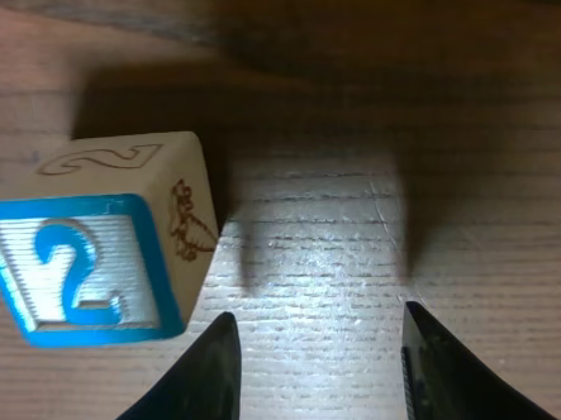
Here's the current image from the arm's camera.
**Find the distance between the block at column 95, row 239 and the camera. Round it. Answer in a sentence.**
The camera is separated from the block at column 95, row 239 by 7cm.

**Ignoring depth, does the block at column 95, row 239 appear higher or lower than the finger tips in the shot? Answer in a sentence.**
The block at column 95, row 239 is higher in the shot.

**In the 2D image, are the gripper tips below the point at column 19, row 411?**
No.

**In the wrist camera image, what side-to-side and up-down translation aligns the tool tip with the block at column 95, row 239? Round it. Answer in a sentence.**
In its own frame, the gripper should go toward the block at column 95, row 239 by 3cm to the left and 4cm up.

